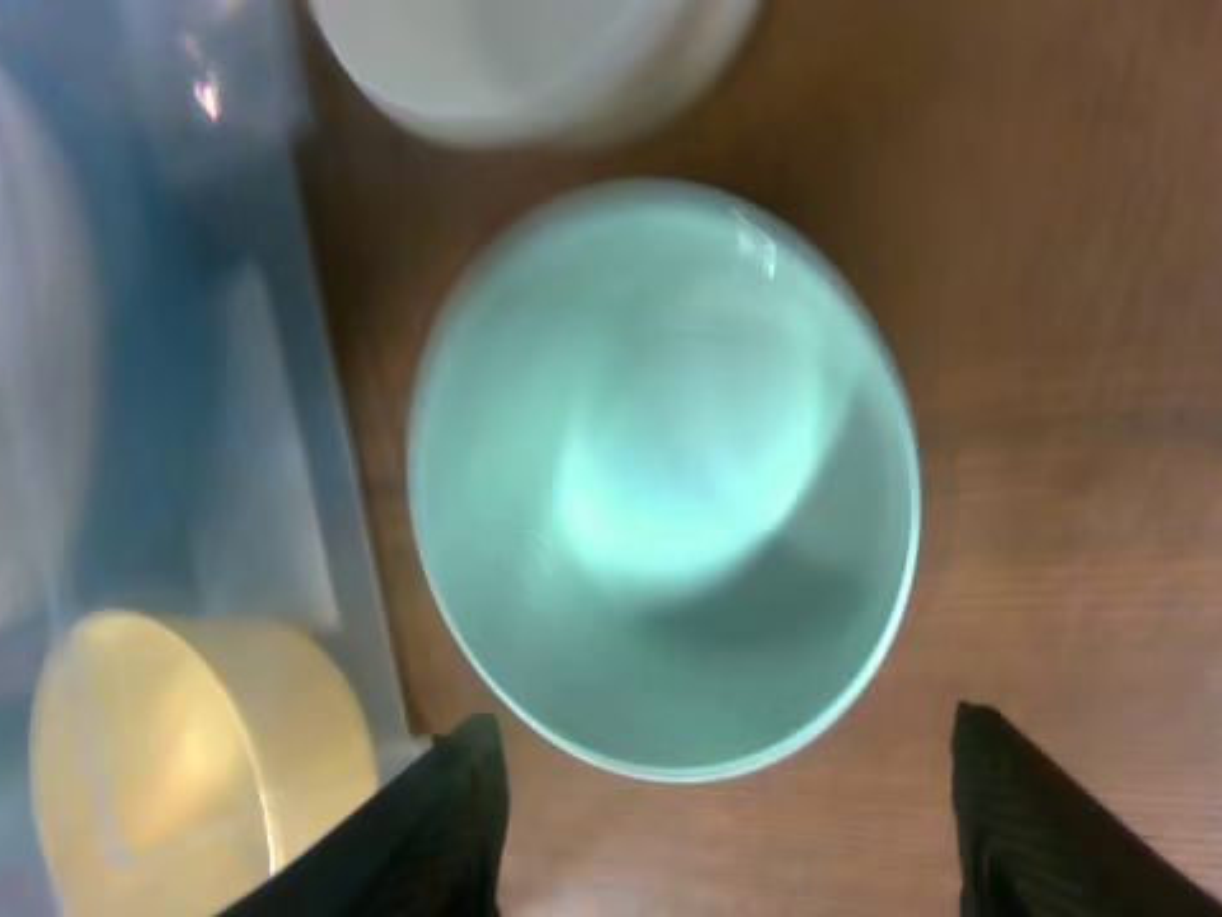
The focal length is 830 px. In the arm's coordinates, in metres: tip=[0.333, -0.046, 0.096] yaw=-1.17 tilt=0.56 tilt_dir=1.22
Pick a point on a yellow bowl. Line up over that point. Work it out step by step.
Yellow bowl: pixel (202, 760)
Going straight down, the gripper lands at: (874, 610)
Gap right in the picture ≈ -0.208 m
Gap up in the picture ≈ -0.069 m
Picture right, in the arm's axes = (cos(yaw), sin(yaw)) = (cos(-1.17), sin(-1.17)) = (0.390, -0.921)
Picture up, in the arm's axes = (-sin(yaw), cos(yaw)) = (0.921, 0.390)
Move = gap right * picture right + gap up * picture up = -0.208 * (0.390, -0.921) + (-0.069) * (0.921, 0.390) = (-0.145, 0.165) m
Goal = tip + move = (0.333, -0.046) + (-0.145, 0.165) = (0.188, 0.119) m
Length of the move = sqrt((-0.145)^2 + 0.165^2) = 0.220 m
Lined up already (within 0.02 m)? 0.220 >= 0.02, so no
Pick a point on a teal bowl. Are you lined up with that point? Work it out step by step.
Teal bowl: pixel (668, 457)
Going straight down, the gripper lands at: (874, 610)
Gap right in the picture ≈ -0.062 m
Gap up in the picture ≈ 0.027 m
Picture right, in the arm's axes = (cos(yaw), sin(yaw)) = (cos(-1.17), sin(-1.17)) = (0.390, -0.921)
Picture up, in the arm's axes = (-sin(yaw), cos(yaw)) = (0.921, 0.390)
Move = gap right * picture right + gap up * picture up = -0.062 * (0.390, -0.921) + 0.027 * (0.921, 0.390) = (0.001, 0.068) m
Goal = tip + move = (0.333, -0.046) + (0.001, 0.068) = (0.334, 0.022) m
Length of the move = sqrt(0.001^2 + 0.068^2) = 0.068 m
Lined up (within 0.02 m)? 0.068 >= 0.02, so no
